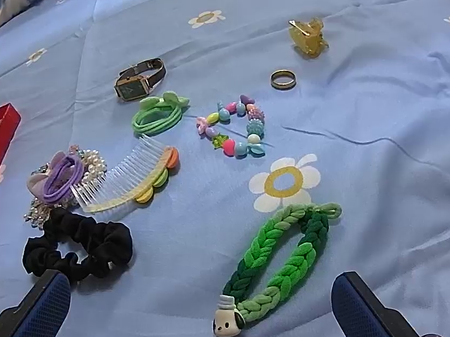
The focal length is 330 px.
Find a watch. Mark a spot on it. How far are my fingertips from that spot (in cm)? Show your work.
Where the fingertips would meet: pixel (201, 271), depth ≈ 12.9 cm
Watch: pixel (132, 85), depth ≈ 34.4 cm
Forward = object depth − fingertip depth = 34.4 − 12.9 = 21.5 cm
Right of the fingertips ≈ -7.2 cm
Down from the fingertips ≈ -13.8 cm
Straight-line distance = √(forward² + right² + down²) = √(21.5² + (-7.2)² + (-13.8)²) = 26.5 cm
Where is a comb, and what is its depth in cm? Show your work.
Pixel: (144, 168)
Edges: (83, 209), (171, 146)
Size in the image = √((171 − 83)² + (209 − 146)²) = 108 px
True size ≈ 8.6 cm
Distance from the camera = focal length × true size ÷ size in the image = 330 × 8.6 ÷ 108 = 26.3 cm
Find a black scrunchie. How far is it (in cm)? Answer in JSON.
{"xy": [105, 243], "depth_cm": 21.3}
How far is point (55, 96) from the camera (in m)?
0.413
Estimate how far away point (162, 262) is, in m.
0.208
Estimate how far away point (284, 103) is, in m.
0.271
